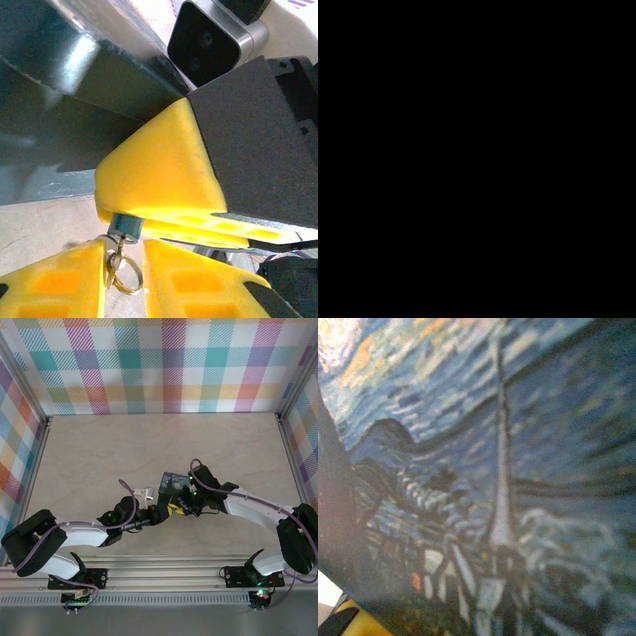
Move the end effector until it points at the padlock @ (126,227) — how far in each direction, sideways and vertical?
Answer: right: 0.000 m, up: 0.012 m
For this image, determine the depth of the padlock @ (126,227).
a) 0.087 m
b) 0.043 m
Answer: a
